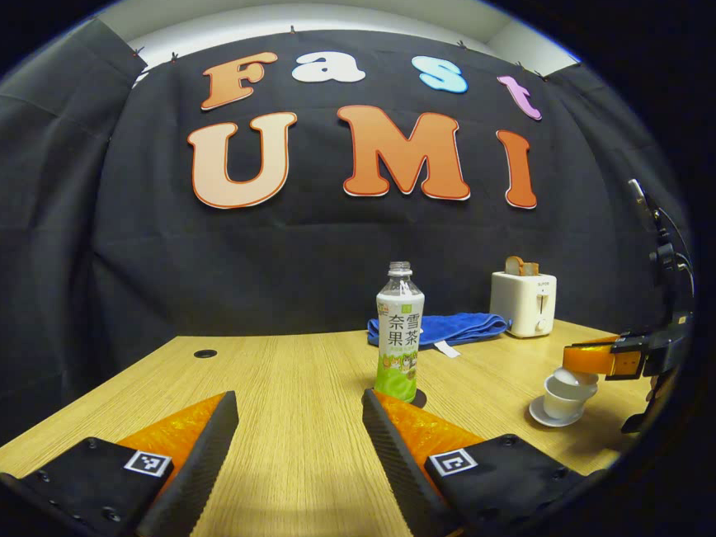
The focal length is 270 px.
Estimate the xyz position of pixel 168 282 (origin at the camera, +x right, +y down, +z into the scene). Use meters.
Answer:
(-0.539, 0.039, 0.614)

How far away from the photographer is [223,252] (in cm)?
64.8

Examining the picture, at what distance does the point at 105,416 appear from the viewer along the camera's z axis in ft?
0.563

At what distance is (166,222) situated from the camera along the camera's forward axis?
0.603m

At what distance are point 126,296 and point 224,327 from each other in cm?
34.0

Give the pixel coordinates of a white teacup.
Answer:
(562, 403)

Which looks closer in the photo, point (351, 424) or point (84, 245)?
point (351, 424)

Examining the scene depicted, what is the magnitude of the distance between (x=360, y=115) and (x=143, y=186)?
27.36 inches

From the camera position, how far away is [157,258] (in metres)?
0.600

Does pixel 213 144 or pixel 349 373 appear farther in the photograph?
pixel 213 144

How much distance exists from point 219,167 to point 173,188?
0.160 meters

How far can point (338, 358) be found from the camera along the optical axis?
53.5cm

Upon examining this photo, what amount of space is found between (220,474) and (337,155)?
0.780 metres

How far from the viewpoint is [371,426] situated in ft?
0.403

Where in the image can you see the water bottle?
(398, 332)

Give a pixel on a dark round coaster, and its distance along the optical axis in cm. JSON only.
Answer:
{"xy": [419, 398], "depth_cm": 35.3}

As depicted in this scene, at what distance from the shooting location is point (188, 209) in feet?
2.031

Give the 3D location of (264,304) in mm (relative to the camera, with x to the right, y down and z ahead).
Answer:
(-255, 113, 682)

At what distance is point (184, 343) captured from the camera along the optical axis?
1.854 feet

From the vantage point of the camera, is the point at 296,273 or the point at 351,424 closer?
the point at 351,424
